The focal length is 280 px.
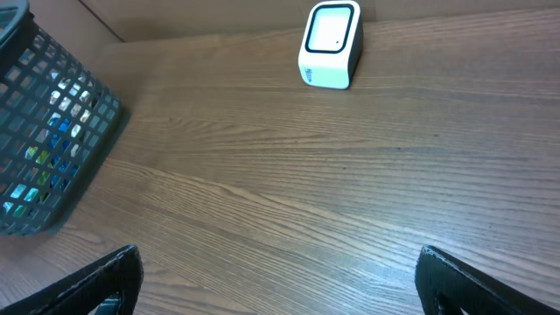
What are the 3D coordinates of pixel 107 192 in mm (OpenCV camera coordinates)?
(-371, 80, 614)

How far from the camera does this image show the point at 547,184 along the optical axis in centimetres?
32.7

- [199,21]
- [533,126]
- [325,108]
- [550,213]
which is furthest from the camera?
[199,21]

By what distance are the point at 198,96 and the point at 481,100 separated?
0.533 meters

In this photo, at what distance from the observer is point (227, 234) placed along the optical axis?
45.7 cm

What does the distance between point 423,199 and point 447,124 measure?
11.8 centimetres

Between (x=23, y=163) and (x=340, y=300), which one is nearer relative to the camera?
(x=340, y=300)

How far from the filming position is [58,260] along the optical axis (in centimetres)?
58.0

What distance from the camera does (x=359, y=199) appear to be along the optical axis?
402 millimetres

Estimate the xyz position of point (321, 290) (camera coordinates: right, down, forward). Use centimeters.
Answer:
(5.8, 17.5, 36.9)

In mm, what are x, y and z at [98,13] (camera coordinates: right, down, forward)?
(-565, -451, 886)

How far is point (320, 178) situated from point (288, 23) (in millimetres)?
381

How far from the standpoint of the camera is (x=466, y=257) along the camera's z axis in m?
0.325

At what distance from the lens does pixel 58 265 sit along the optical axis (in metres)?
0.574

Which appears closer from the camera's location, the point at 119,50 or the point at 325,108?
the point at 325,108

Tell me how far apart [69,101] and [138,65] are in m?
0.292

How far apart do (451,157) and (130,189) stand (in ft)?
1.925

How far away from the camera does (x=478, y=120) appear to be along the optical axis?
1.274ft

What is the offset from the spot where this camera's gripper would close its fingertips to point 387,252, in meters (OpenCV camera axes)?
(0.140, 0.087, 0.264)

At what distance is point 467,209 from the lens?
1.134 ft

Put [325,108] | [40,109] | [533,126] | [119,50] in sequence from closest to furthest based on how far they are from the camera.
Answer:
[533,126], [325,108], [40,109], [119,50]

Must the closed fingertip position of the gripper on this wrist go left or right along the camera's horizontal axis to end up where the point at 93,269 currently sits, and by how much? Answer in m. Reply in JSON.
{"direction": "left", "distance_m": 0.048}

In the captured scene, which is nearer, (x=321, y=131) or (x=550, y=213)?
(x=550, y=213)

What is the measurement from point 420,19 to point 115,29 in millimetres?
913

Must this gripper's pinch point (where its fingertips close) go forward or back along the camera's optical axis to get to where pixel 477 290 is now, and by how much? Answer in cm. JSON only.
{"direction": "back", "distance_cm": 2.8}

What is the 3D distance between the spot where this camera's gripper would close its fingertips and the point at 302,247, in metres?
0.325

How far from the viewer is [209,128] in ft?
1.912
